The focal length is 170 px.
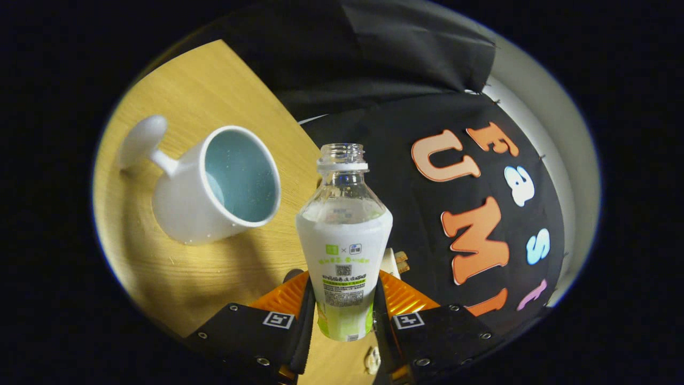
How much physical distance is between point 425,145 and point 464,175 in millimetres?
224

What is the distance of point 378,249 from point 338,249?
2.3 centimetres

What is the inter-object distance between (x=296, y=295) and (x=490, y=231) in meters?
0.755

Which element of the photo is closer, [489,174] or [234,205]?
[234,205]

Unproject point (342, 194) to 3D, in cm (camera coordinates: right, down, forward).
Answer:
(-0.2, -0.3, 9.1)

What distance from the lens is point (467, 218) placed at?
564 millimetres

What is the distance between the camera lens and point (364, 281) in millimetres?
95

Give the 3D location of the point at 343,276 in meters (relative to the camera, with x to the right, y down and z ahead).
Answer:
(-0.001, 0.049, 0.089)

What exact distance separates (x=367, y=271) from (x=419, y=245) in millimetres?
569

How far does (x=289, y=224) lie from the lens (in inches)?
11.91

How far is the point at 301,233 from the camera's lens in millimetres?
89

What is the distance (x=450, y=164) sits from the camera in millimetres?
631

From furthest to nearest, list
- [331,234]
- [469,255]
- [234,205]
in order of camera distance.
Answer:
1. [469,255]
2. [234,205]
3. [331,234]

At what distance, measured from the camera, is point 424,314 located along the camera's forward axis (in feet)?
0.208

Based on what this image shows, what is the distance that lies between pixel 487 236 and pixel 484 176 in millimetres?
298

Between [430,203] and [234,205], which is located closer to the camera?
[234,205]

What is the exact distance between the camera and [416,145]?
2.236 feet

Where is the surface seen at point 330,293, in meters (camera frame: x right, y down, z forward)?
(-0.010, 0.069, 0.096)

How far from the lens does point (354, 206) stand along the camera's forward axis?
8.8 cm

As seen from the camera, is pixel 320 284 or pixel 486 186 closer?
pixel 320 284

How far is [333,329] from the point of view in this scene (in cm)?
11.0

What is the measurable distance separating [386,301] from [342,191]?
0.268 feet

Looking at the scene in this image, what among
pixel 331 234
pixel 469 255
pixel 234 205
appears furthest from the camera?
pixel 469 255
